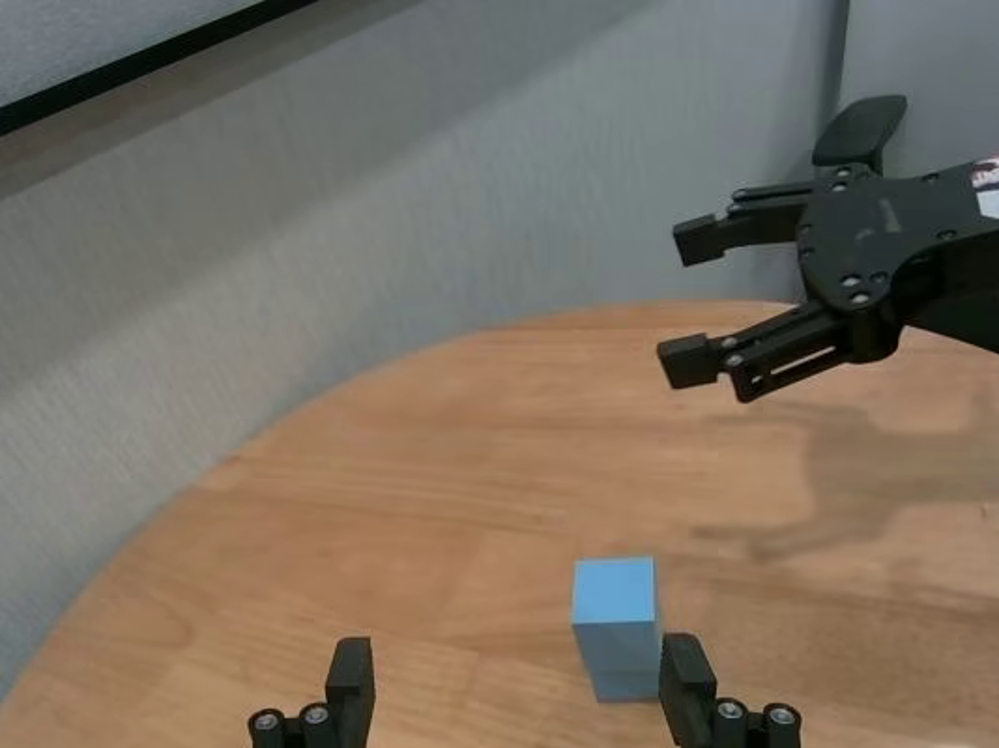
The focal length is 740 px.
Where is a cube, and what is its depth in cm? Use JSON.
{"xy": [614, 606], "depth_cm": 26.5}
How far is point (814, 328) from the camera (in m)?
0.24
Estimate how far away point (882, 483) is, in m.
0.35
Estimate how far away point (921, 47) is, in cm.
106.2
